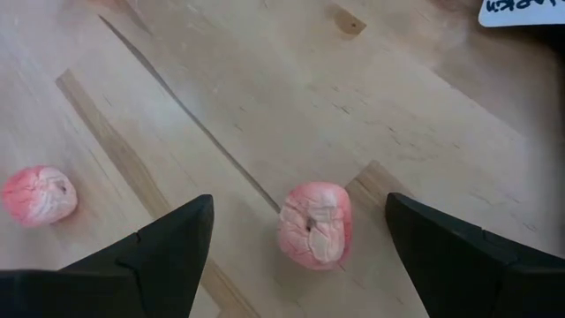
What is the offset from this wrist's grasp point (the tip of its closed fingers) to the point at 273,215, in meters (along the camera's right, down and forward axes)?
(-0.014, 0.005, 0.012)

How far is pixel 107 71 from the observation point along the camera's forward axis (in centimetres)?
15.7

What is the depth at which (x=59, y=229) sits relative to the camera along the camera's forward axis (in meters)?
0.141

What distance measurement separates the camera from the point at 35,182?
0.126 metres

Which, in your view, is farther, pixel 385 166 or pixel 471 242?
pixel 385 166

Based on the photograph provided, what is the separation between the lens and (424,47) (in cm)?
12.4

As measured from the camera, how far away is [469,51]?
4.71 inches

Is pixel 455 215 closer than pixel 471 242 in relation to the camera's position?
No

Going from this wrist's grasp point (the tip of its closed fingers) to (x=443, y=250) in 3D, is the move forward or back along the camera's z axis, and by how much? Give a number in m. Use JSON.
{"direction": "back", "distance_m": 0.033}

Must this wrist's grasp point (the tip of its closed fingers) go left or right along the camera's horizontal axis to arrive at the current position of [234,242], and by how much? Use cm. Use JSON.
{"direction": "left", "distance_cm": 3.0}

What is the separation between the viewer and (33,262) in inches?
5.52

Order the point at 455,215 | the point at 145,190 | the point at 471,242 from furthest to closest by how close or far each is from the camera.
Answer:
the point at 145,190
the point at 455,215
the point at 471,242

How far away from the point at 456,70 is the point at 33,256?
0.215 meters

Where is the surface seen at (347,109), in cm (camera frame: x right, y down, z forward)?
(2.9, -2.1, 12.5)

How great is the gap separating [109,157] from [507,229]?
175 millimetres

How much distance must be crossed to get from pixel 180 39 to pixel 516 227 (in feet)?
0.559

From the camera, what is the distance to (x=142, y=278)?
6.1 cm

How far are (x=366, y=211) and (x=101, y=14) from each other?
18.3cm

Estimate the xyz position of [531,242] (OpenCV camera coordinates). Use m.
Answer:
(0.089, 0.030, 0.102)

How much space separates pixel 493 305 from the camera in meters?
0.061

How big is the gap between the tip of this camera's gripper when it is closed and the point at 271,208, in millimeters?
20

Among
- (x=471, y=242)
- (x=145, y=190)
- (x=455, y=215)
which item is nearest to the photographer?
(x=471, y=242)

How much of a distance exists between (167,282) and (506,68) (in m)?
0.144

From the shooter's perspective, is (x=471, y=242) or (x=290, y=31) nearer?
(x=471, y=242)

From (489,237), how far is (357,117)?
6.7 centimetres

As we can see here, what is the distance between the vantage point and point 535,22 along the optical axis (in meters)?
0.105

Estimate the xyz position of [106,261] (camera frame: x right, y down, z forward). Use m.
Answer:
(-0.037, 0.022, 0.061)
